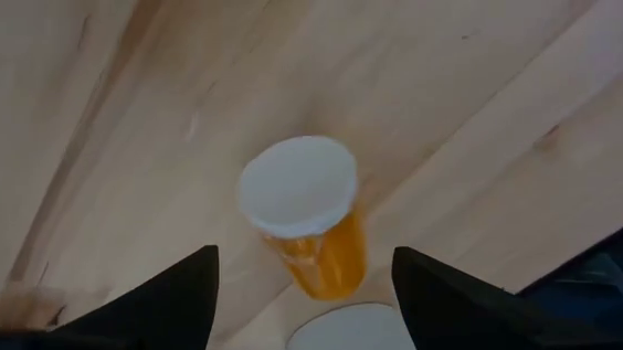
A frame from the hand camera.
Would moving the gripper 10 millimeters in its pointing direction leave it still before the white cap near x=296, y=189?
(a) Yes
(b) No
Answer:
(a) Yes
